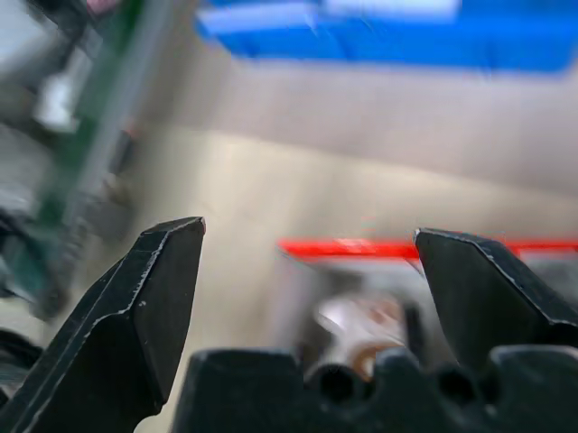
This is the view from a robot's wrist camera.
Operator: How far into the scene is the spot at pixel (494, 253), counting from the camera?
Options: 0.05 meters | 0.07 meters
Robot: 0.07 meters
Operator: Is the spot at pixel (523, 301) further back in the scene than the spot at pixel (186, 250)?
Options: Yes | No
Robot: No
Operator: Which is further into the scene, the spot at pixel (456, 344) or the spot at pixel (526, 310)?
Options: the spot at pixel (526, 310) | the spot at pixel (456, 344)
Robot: the spot at pixel (456, 344)
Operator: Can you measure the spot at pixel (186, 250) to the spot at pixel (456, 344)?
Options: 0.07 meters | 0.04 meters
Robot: 0.07 meters
